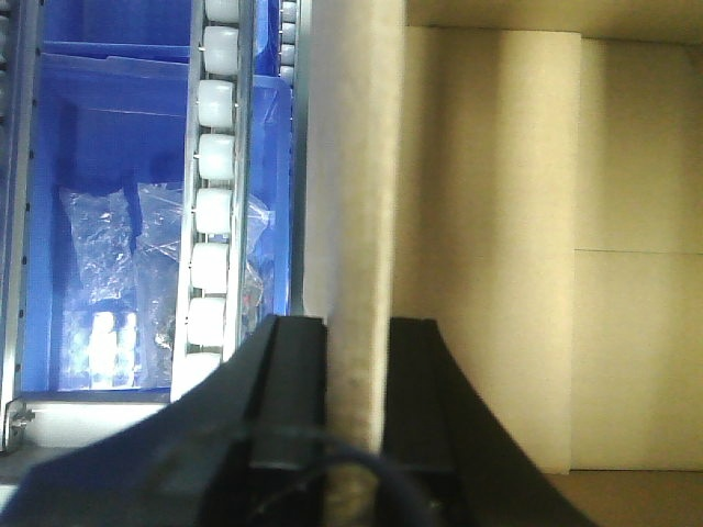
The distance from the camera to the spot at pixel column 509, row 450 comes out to 7.8 centimeters.
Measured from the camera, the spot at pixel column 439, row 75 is 33.7 centimeters away.
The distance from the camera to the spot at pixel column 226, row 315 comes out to 35.6 centimeters.
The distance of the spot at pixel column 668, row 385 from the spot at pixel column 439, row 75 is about 24.3 centimeters.
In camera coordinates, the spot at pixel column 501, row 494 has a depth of 6.8 centimeters.
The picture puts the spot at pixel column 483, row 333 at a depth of 31.2 centimeters.
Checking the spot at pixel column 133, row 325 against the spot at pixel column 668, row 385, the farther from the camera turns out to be the spot at pixel column 133, row 325.
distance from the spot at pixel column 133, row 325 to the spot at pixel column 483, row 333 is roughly 65.7 centimeters
